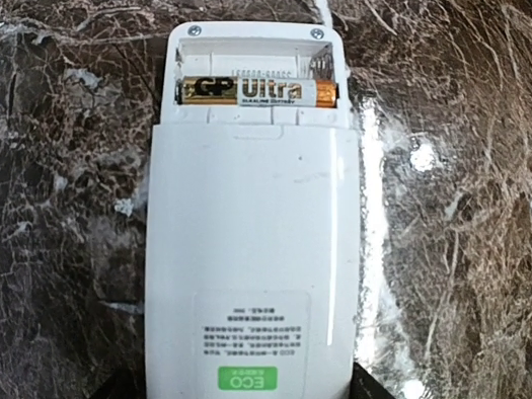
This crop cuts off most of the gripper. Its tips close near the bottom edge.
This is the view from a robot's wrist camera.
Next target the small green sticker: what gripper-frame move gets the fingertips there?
left 2 millimeters, then up 14 millimeters, then back 8 millimeters
